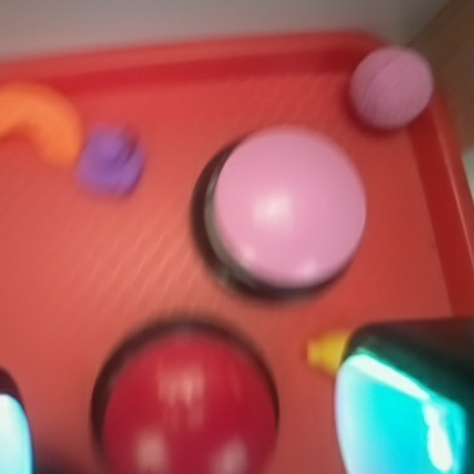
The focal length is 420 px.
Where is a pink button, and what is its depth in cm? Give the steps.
Pixel: (289, 193)
Edge pixels: (288, 127), (288, 288)
Size in the image = 288 - 127 = 161 px
True size ≈ 7.7 cm
Depth = focal length · true size / size in the image = 420 · 7.7 / 161 = 20.1 cm
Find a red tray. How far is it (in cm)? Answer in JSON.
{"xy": [27, 274], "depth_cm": 20.8}
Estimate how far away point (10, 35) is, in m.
0.208
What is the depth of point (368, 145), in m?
0.238
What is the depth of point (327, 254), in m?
0.187
